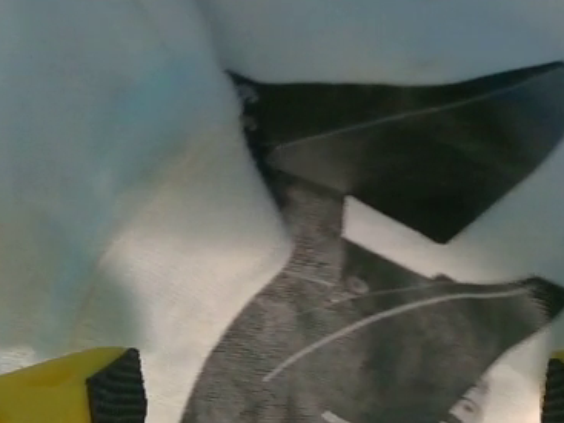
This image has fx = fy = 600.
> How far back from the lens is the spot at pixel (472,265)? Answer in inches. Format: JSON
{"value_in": 4.0}
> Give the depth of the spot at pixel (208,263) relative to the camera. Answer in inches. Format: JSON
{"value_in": 4.1}
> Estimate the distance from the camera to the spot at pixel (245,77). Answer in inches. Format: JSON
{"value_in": 3.5}
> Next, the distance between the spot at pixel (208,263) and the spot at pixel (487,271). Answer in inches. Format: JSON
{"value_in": 1.9}
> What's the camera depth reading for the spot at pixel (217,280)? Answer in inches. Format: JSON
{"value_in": 4.1}
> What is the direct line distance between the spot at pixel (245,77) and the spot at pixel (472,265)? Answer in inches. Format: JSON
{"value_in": 1.9}
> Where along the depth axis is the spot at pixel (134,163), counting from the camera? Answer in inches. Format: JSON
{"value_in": 3.8}
